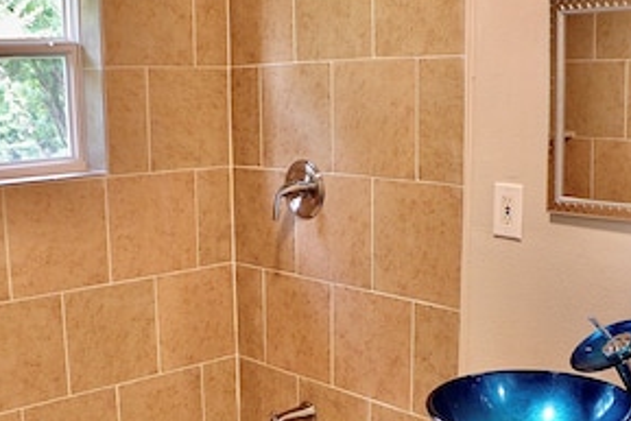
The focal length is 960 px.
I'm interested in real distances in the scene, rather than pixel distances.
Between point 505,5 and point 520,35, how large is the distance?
83 millimetres

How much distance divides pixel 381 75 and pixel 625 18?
29.1 inches

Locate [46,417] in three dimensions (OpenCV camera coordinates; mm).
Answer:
(-794, 613, 2808)

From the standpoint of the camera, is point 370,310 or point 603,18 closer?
point 603,18

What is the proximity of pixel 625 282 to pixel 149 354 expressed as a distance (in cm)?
154

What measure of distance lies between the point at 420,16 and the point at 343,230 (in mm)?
653

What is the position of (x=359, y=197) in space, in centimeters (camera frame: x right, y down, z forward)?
(12, -4, 274)

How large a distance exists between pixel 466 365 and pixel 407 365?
23 centimetres

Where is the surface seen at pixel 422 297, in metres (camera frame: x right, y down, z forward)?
(0.29, 0.24, 2.59)

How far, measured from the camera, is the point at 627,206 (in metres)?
2.08

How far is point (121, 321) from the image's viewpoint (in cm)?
294

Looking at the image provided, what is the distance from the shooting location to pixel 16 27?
276cm

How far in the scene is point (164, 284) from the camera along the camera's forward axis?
3029mm

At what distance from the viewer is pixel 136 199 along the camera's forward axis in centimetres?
293

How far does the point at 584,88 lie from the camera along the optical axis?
214 cm

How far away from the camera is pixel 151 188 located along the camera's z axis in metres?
2.96

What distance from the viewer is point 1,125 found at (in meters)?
2.75

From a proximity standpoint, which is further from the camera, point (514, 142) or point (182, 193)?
point (182, 193)

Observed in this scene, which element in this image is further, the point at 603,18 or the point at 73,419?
the point at 73,419

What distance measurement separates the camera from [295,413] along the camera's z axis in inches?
116

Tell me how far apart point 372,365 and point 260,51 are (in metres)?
1.01
